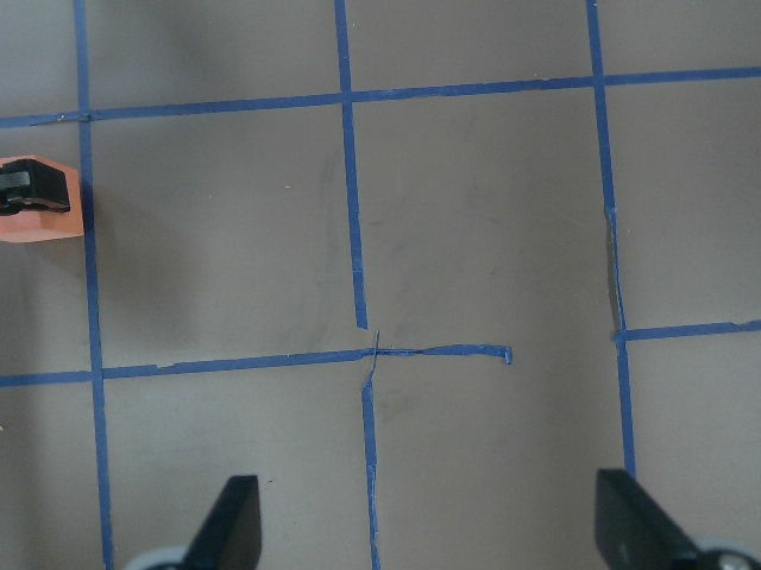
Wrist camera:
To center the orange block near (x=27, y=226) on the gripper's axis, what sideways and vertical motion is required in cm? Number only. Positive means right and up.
[-29.7, 7.7]
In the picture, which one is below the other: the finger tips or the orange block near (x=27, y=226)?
the finger tips
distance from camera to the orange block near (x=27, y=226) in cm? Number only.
43.8
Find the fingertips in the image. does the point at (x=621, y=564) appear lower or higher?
lower
